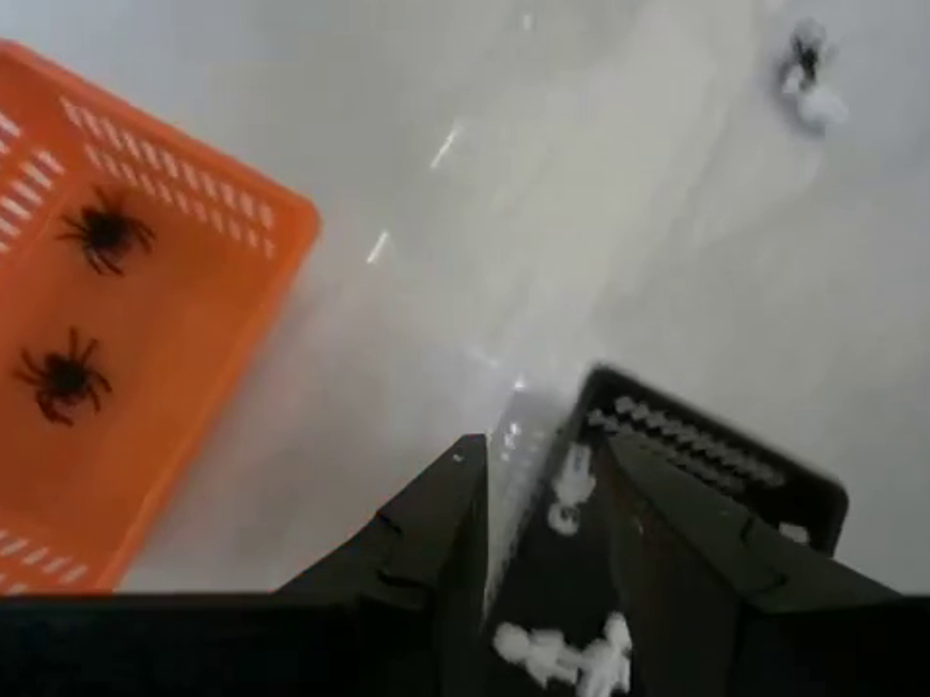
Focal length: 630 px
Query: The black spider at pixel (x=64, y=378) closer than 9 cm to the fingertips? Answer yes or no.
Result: no
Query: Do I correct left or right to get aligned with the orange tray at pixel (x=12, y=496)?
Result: In the photo, the orange tray is found to the left of the gripper.
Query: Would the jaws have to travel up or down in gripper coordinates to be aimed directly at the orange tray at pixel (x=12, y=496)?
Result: To aim directly at the orange tray at pixel (x=12, y=496), the end effector must shift, in its own frame, down.
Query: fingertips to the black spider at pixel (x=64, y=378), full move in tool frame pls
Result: In the end effector's own frame, reaching the black spider at pixel (x=64, y=378) takes a move of 16.4 cm left, 2.9 cm down and 11.1 cm forward.
